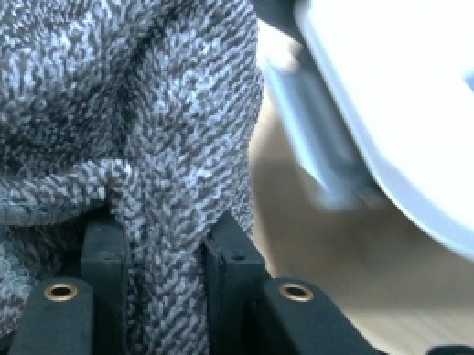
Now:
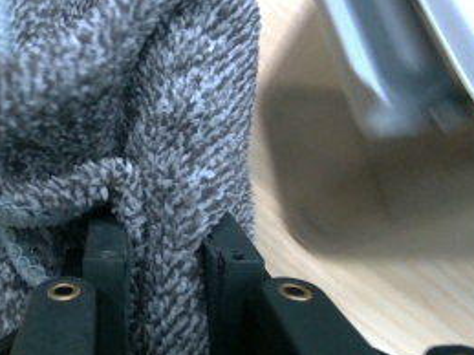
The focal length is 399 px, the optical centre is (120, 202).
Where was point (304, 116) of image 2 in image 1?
[290, 186]
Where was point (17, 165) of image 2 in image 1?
moved
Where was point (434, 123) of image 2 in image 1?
[362, 201]
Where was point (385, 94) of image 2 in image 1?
[325, 183]
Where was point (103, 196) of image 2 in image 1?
moved
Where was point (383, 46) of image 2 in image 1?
[325, 147]
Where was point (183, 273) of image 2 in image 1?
moved
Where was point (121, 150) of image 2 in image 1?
moved
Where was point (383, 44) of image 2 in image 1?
[324, 145]
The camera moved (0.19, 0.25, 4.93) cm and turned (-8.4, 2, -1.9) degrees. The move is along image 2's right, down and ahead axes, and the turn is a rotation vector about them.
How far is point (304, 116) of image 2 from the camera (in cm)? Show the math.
In image 1: (290, 186)
Lens distortion: small
Without the rotation = (290, 186) rotated by (8.4, -2, 1.9) degrees = (278, 133)
Parallax in x = 278 - 304 = -26 px
Pixels from centre = 278 - 120 = 158 px
Depth = (focal length * move right - pixels from centre * move ahead) / parallax = (399 * 0.19 - 158 * 4.93) / (-26) = (75.81 - 778.94) / (-26) = -703.13 / (-26) = 27.0 cm
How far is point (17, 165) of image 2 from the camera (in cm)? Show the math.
In image 1: it moved, so can't triangulate
Estimated depth ≈ 8.3 cm
